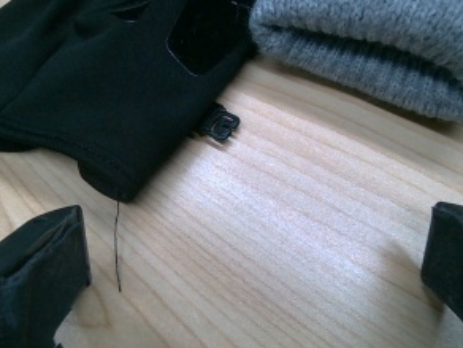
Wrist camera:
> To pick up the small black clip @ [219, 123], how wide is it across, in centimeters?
1.1
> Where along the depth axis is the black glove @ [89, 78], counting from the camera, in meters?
0.108
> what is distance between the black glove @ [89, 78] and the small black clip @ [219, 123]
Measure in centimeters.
4.4
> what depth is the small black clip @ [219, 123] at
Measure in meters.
0.117
